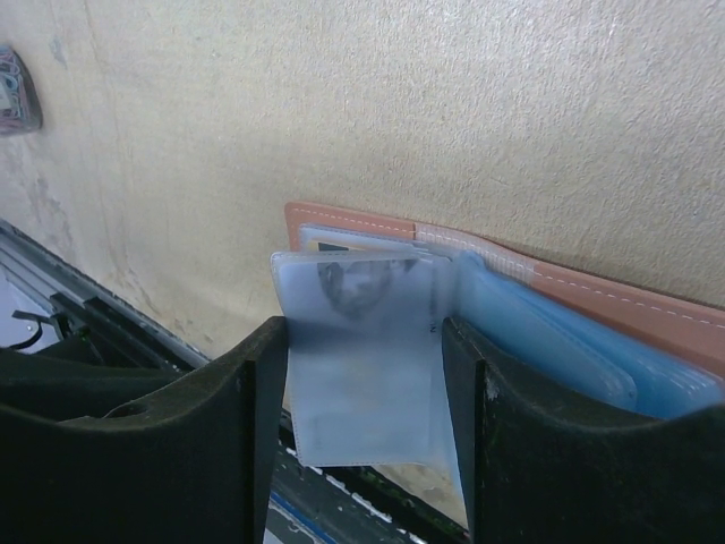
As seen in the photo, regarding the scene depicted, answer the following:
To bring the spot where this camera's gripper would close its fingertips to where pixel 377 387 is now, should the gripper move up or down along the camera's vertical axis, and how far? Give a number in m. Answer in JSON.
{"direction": "down", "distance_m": 0.023}

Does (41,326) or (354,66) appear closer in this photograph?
(354,66)

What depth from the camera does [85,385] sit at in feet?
0.468

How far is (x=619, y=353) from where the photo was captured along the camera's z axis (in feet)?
0.375

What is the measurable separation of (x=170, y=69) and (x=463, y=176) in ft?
0.475

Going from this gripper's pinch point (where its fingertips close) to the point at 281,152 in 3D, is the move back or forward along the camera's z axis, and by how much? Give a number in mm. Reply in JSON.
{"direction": "forward", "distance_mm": 21}

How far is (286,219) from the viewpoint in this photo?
0.185m

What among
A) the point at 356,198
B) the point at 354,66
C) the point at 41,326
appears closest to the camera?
the point at 354,66

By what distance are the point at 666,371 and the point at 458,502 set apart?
0.117m

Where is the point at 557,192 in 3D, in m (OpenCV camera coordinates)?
(0.048, -0.022, 0.113)

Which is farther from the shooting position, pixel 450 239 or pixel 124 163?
pixel 124 163

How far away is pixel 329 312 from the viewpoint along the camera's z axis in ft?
0.472

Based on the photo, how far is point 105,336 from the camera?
0.381 metres

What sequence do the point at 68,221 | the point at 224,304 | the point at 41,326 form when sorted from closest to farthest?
the point at 224,304, the point at 68,221, the point at 41,326

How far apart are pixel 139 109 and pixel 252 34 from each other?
0.323 feet

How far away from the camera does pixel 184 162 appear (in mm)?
216

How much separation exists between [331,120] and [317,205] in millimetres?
33

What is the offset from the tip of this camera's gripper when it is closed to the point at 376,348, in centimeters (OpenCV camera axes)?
(0.3, 0.8, 0.0)

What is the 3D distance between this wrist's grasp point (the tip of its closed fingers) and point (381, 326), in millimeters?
6

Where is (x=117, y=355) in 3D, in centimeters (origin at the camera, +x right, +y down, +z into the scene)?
(-21.5, 6.6, 37.6)

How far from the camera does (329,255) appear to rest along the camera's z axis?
0.139m

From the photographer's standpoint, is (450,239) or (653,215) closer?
(653,215)

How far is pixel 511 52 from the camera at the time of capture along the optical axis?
0.350 ft

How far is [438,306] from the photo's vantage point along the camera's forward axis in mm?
142

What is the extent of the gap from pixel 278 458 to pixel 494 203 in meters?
0.226

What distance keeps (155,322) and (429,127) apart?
0.281 meters

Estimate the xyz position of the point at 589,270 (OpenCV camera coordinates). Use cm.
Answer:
(5.8, -0.2, 11.6)
